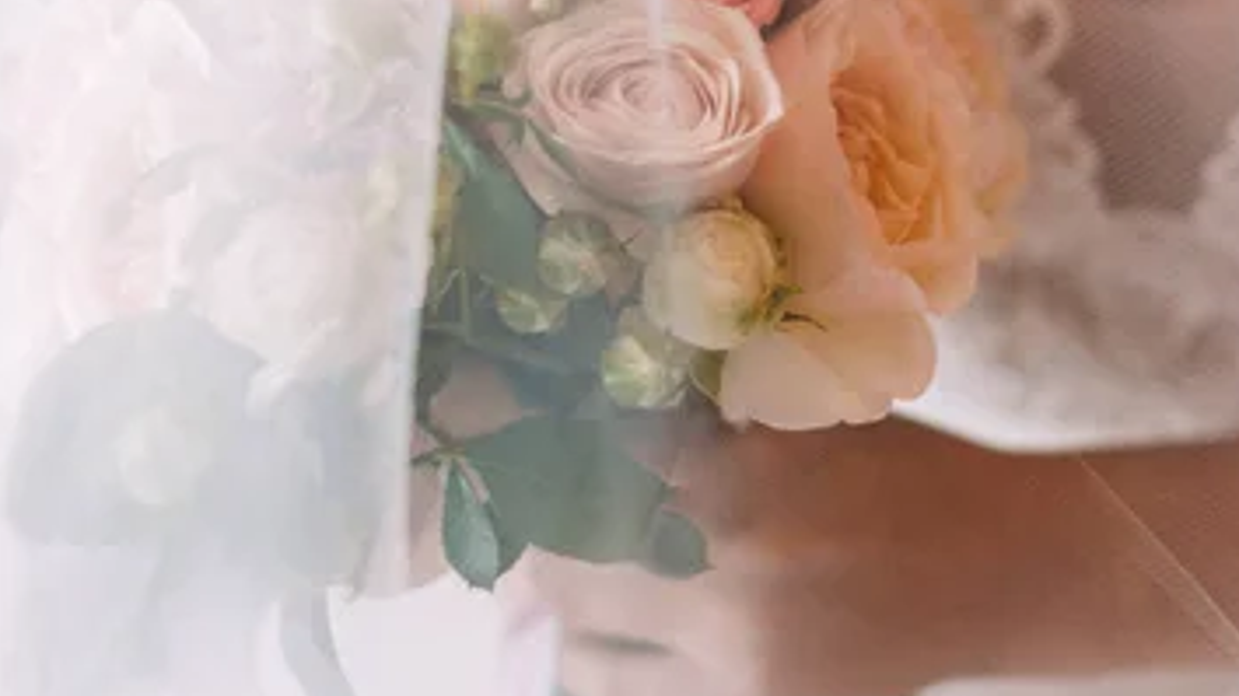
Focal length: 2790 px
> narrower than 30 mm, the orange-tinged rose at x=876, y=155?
No
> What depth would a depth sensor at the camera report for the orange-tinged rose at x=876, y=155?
~569 mm
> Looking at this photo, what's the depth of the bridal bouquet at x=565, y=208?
~549 mm
